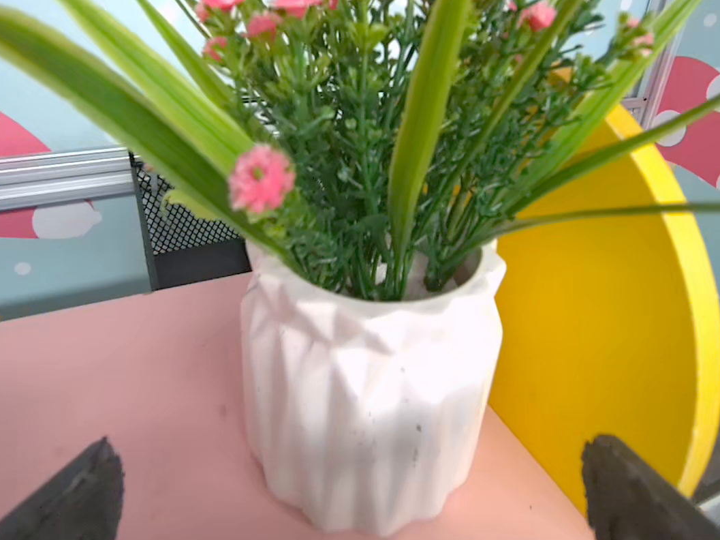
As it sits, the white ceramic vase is eight centimetres tall.
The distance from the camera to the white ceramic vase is thirteen centimetres.
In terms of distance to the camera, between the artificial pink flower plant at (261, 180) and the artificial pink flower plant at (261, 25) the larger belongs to the artificial pink flower plant at (261, 25).
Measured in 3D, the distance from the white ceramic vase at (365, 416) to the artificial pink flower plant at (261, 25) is ten centimetres.
